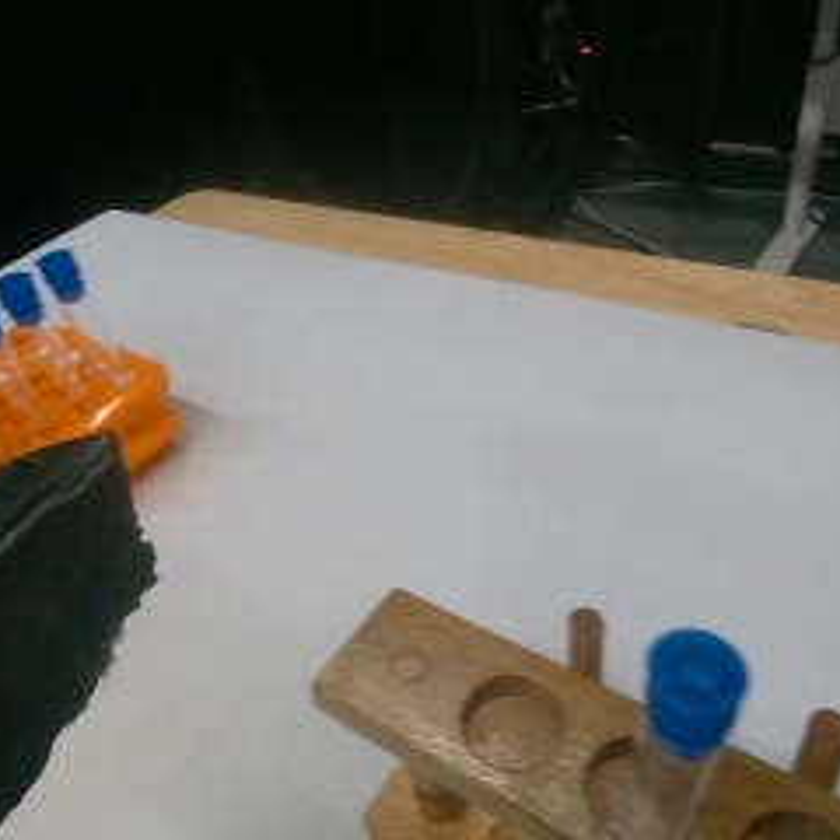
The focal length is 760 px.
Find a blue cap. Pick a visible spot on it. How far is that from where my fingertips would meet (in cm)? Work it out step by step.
Where the fingertips would meet: at (482, 463), depth: about 11.2 cm
Blue cap: at (698, 673), depth: about 12.4 cm
Forward = object depth - fingertip depth = 12.4 - 11.2 = 1.2 cm
Right of the fingertips: about 3.6 cm
Down from the fingertips: about 3.5 cm
Total distance = sqrt(forward^2 + right^2 + down^2) = sqrt(1.2^2 + 3.6^2 + 3.5^2) = 5.2 cm
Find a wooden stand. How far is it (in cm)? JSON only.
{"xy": [509, 729], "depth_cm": 16.7}
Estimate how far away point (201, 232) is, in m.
0.613
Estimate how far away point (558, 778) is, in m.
0.152
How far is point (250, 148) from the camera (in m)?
1.703
